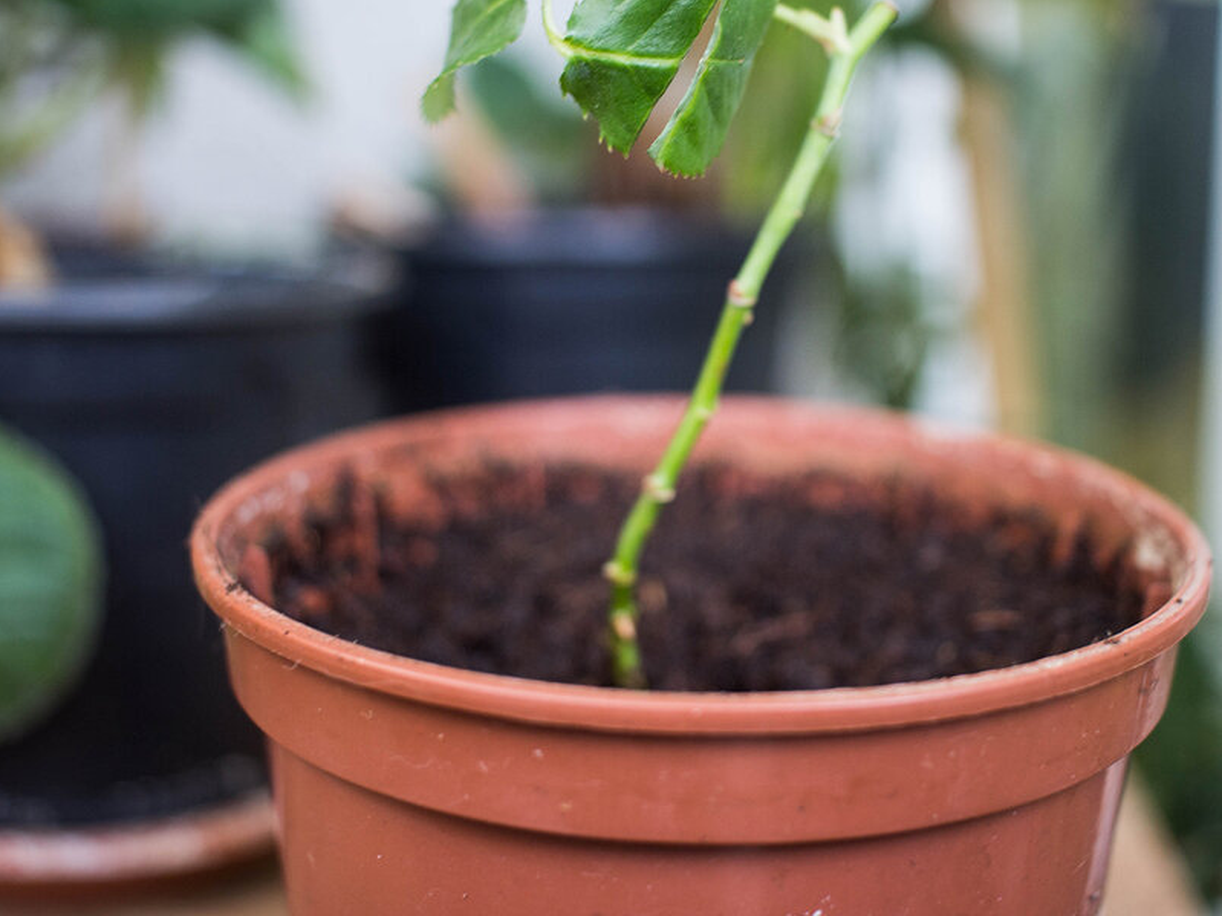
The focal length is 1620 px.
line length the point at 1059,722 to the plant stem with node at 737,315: 0.07 m
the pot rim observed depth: 0.21 m
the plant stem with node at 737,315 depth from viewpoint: 0.24 m
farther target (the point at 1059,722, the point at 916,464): the point at 916,464
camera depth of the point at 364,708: 0.23 m
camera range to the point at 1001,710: 0.22 m
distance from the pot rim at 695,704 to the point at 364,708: 0.05 m
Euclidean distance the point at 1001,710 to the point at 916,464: 0.12 m
